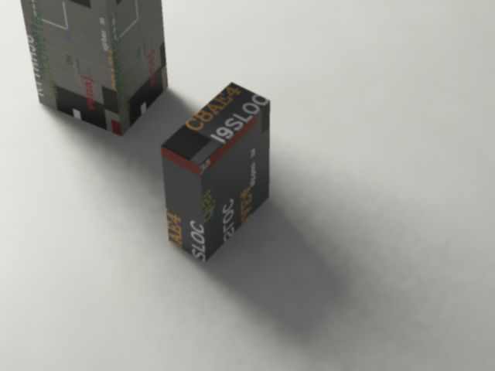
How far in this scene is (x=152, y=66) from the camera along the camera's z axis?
0.814 metres

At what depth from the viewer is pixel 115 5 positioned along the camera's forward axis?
738mm

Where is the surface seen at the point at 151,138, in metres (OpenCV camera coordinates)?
(-0.068, -0.033, 0.811)

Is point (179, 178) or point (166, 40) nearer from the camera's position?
point (179, 178)

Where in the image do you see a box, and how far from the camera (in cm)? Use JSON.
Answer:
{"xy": [216, 170], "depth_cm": 68.8}

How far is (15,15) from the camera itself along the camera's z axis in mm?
908

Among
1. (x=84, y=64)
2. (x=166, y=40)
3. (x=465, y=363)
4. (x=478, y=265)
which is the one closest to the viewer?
(x=465, y=363)

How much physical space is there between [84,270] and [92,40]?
6.02 inches

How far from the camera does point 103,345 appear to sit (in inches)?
27.11

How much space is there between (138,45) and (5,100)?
4.80 inches

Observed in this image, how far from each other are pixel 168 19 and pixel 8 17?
0.126m

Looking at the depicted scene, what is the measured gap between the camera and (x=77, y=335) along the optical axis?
69.4 centimetres

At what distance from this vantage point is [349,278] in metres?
0.722

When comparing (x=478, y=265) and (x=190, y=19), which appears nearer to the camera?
(x=478, y=265)

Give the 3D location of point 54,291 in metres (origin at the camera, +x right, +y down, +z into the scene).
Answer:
(-0.121, 0.066, 0.717)

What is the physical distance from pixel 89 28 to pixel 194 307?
0.644 feet

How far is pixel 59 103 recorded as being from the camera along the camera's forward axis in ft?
2.702

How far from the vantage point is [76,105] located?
814 millimetres
